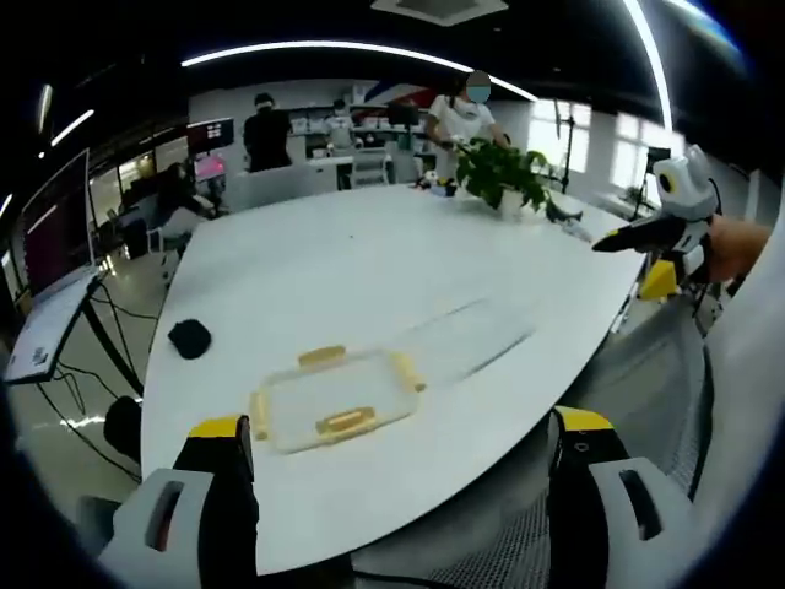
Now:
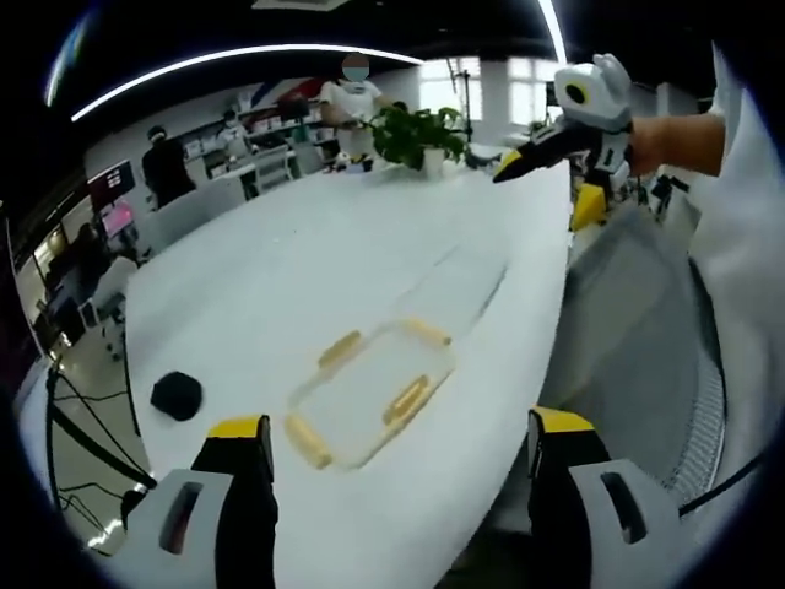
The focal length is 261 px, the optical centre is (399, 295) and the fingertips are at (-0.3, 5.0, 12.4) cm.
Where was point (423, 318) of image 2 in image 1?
[412, 357]
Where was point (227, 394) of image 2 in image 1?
[226, 353]
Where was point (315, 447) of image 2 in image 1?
[261, 422]
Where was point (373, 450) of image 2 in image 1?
[301, 448]
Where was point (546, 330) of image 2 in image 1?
[529, 417]
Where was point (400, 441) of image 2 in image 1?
[329, 452]
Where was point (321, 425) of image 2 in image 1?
[274, 409]
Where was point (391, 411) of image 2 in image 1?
[325, 424]
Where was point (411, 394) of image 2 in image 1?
[349, 418]
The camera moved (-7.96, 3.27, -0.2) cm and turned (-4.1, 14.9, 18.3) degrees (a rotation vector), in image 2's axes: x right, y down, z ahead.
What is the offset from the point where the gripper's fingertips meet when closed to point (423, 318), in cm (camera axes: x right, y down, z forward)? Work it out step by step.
In image 1: (412, 357)
Lens distortion: small
With the camera's turn undone = (412, 357) rotated by (4.1, -14.9, -18.3) degrees = (361, 342)
Shift in x = 361 - 423 = -62 px
Pixels from centre = 361 - 399 = -38 px
Depth = (focal length * move right - pixels from centre * move ahead) / shift = (261 * (-7.96) - (-38) * (-0.2)) / (-62) = (-2077.56 - 7.6) / (-62) = -2085.16 / (-62) = 33.6 cm
Right of the camera = (x - centre x) * depth / focal length = (423 - 399) * 33.6 / 261 = 3.1 cm
Down from the camera = (y - centre y) * depth / focal length = (318 - 295) * 33.6 / 261 = 3.0 cm
From the fingertips = (right, down, depth) - fingertips = (3.1, 3.0, 33.6) - (-0.3, 5.0, 12.4) = (3.4, -2.0, 21.2) cm
Between the fingers? no
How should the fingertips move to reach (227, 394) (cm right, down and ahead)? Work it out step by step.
In image 1: (226, 353)
Lens distortion: significant, but it mostly cancels in the depth
With the camera's turn undone = (226, 353) rotated by (4.1, -14.9, -18.3) degrees = (146, 419)
Shift in x = 146 - 227 = -81 px
Pixels from centre = 146 - 399 = -253 px
Depth = (focal length * move right - pixels from centre * move ahead) / shift = (261 * (-7.96) - (-253) * (-0.2)) / (-81) = (-2077.56 - 50.6) / (-81) = -2128.16 / (-81) = 26.3 cm
Right of the camera ≈ -22.0 cm
Down from the camera ≈ 12.7 cm
From the fingertips = (right, down, depth) - fingertips = (-22.0, 12.7, 26.3) - (-0.3, 5.0, 12.4) = (-21.7, 7.7, 13.9) cm
Between the fingers? no
